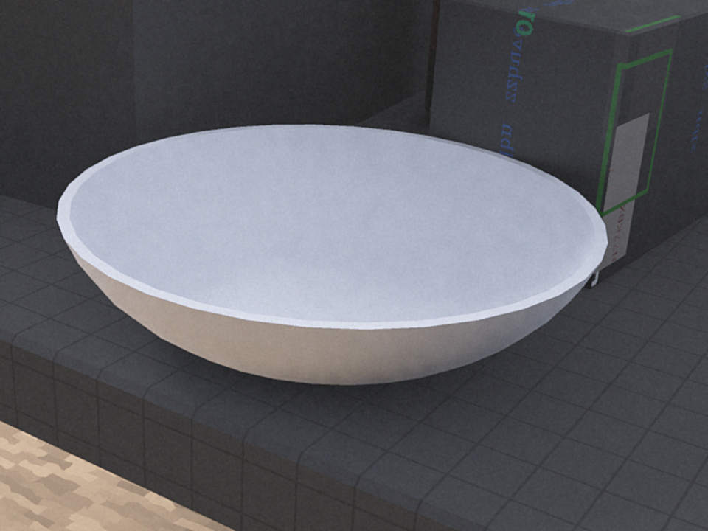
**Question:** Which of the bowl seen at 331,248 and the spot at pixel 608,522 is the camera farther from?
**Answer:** The bowl seen at 331,248.

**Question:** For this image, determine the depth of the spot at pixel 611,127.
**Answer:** Approx. 0.31 m.

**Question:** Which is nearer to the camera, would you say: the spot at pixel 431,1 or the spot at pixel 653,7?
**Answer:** The spot at pixel 653,7.

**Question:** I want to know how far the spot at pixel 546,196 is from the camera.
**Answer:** Approx. 0.32 m.

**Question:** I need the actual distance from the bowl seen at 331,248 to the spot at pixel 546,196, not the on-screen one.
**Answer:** Approx. 0.07 m.

